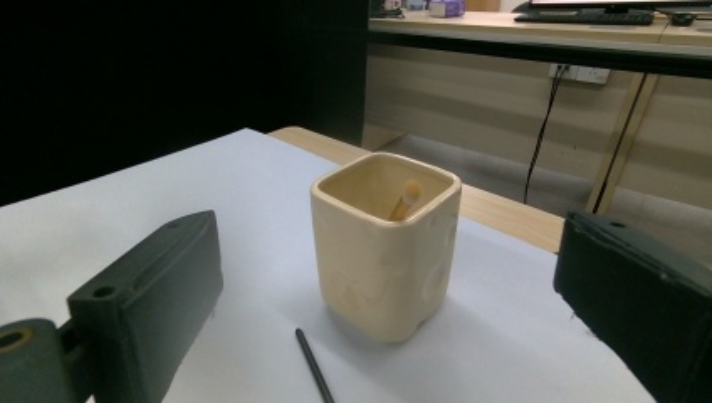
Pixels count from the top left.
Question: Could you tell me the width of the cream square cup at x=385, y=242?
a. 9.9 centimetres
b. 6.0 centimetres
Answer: a.

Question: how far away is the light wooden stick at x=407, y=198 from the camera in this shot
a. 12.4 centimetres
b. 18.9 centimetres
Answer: b.

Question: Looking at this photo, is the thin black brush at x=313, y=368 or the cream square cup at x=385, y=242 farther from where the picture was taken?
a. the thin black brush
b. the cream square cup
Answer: a.

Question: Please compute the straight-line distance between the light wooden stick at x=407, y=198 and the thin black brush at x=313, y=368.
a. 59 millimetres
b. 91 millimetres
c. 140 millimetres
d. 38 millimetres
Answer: c.

